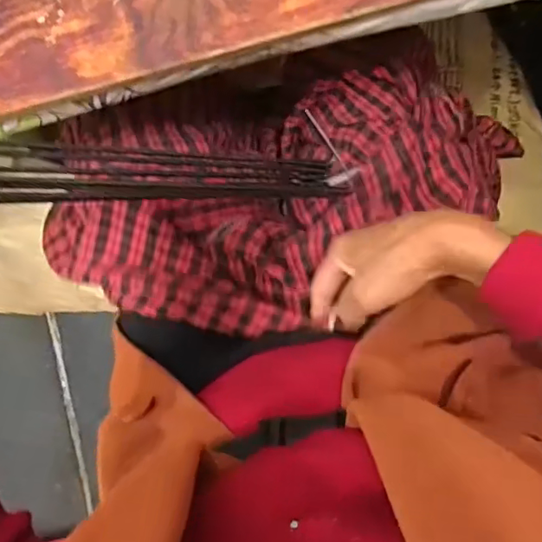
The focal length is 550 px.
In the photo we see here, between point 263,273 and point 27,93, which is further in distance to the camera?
point 263,273

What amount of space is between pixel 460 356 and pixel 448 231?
87 mm

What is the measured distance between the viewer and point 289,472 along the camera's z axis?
272mm

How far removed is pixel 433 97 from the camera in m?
0.518

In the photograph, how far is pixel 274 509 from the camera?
0.250m

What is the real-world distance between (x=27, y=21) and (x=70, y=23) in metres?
0.031

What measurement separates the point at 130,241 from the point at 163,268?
0.038 metres

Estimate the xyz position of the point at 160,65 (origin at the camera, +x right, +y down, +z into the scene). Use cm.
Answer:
(-7.1, -13.3, 35.2)

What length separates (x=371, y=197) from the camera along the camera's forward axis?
475 millimetres

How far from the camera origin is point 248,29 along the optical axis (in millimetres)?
340

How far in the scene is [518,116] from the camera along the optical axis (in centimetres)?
100.8

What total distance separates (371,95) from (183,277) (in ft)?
0.797

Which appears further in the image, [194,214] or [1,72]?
[194,214]

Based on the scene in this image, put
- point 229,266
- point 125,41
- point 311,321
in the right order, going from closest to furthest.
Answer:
point 125,41
point 311,321
point 229,266

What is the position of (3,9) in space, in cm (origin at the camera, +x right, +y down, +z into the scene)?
(-18.1, -17.7, 36.9)

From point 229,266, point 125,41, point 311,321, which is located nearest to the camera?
point 125,41

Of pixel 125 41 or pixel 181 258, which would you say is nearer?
pixel 125 41

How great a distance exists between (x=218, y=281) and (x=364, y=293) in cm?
14.4

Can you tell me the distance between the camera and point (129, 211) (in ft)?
1.575

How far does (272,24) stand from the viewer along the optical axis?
13.26 inches

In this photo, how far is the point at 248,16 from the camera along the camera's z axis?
0.340 m

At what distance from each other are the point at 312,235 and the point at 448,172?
0.437ft

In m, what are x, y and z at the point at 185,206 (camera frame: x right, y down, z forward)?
(-0.076, -0.058, 0.492)
